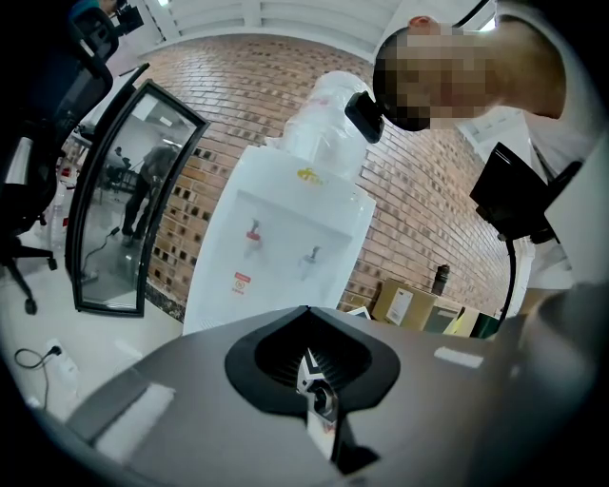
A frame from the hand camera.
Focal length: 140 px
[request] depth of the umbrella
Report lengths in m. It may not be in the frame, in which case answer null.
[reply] null
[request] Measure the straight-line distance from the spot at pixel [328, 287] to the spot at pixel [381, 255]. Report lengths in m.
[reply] 0.571 m
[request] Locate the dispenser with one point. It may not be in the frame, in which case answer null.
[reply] [286, 258]
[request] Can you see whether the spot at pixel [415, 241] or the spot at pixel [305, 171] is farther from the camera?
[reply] the spot at pixel [415, 241]
